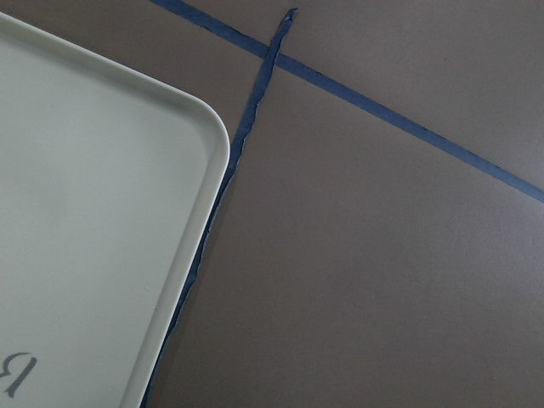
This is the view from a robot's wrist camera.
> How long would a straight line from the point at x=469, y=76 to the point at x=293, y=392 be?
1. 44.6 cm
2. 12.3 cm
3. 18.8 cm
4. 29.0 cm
4
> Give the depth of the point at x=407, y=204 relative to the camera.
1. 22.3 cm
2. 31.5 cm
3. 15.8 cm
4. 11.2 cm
2
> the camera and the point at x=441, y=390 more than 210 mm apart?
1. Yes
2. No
1
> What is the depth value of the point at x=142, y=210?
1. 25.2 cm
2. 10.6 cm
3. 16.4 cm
1
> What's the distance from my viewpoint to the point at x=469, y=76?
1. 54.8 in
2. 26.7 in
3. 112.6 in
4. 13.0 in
4
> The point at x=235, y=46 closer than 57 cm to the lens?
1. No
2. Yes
2
